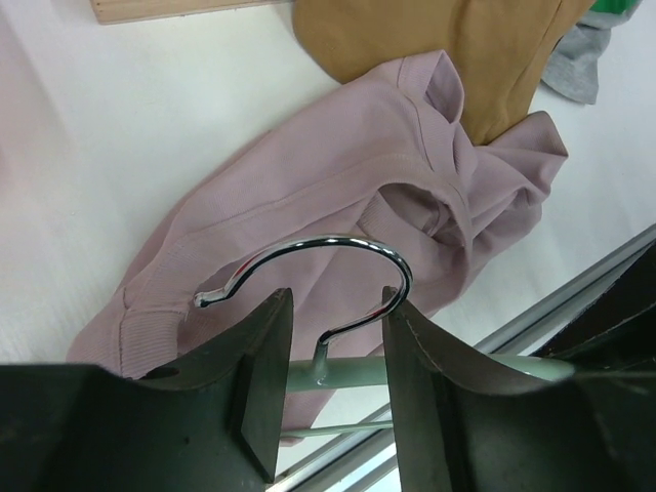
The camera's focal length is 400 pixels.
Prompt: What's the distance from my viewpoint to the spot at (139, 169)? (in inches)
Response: 10.1 inches

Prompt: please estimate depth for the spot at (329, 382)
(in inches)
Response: 5.8 inches

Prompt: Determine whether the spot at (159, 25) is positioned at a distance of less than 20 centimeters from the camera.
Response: nope

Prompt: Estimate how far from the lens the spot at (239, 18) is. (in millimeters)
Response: 283 millimeters

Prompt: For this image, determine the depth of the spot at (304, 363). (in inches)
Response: 5.9 inches

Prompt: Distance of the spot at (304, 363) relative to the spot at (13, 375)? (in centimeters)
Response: 12.1 centimeters

